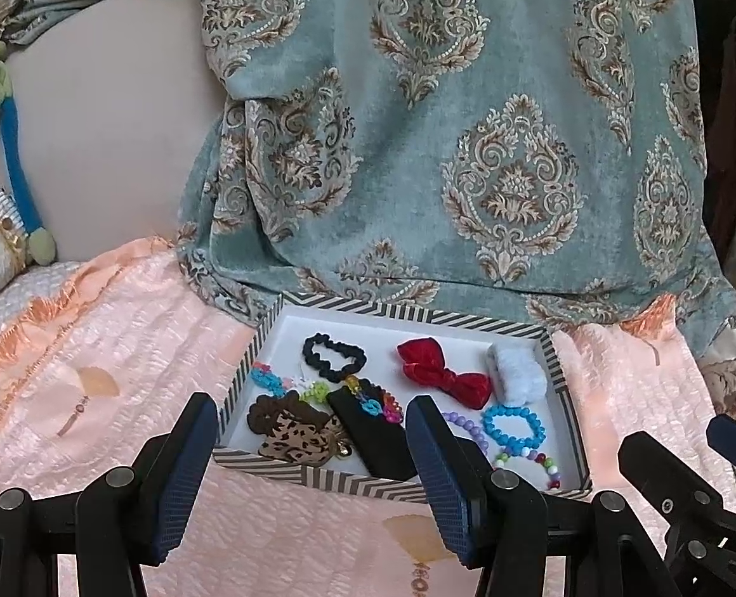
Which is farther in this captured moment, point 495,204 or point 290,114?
point 495,204

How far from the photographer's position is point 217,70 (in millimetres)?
428

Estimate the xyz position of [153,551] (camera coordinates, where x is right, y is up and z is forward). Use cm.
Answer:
(-3.9, -4.9, 5.5)

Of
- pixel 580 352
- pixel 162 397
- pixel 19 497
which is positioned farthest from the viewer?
pixel 580 352

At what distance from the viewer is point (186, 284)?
50.4 centimetres

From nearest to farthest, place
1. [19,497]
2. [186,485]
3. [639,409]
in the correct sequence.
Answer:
[19,497] < [186,485] < [639,409]

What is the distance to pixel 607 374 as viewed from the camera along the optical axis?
1.374ft

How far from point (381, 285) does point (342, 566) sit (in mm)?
348

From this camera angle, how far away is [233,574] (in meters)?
0.215

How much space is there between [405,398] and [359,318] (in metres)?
0.122

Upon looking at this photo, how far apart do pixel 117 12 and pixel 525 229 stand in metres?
0.741

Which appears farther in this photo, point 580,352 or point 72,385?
point 580,352

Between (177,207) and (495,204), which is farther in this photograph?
(177,207)

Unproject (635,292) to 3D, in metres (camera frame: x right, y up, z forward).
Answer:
(0.444, 0.013, 0.535)

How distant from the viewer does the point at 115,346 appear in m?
0.395

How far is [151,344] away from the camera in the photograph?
0.409m

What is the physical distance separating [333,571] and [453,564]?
9.1 cm

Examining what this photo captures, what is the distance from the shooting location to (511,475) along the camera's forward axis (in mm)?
80

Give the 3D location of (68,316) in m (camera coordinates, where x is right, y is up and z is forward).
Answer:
(-0.403, -0.022, 0.417)

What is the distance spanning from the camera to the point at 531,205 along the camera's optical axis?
50.2 cm

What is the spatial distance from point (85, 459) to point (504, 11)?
0.748 m

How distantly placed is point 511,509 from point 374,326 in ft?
1.309

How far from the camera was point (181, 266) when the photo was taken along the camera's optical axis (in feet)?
1.600
